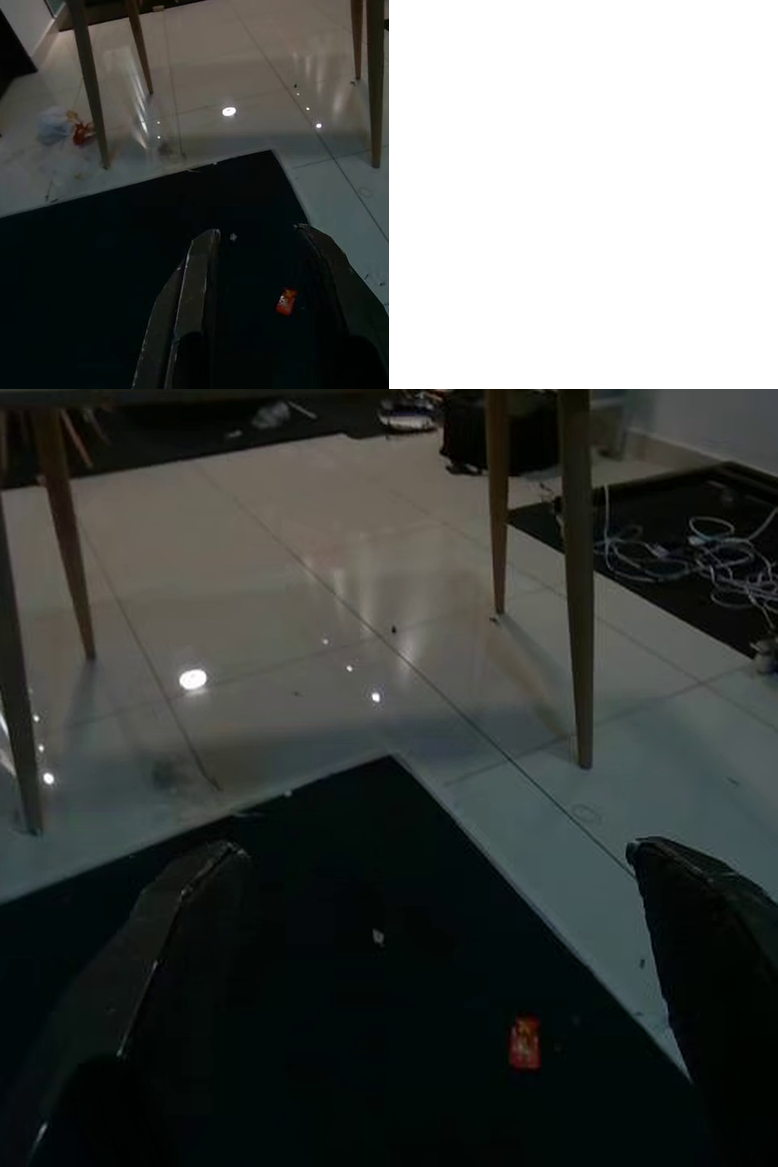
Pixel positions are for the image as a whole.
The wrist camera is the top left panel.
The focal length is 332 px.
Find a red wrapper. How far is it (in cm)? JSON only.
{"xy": [286, 301], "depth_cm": 82.9}
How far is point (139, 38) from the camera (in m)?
1.467
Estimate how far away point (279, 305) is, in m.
0.825
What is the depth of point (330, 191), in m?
1.084
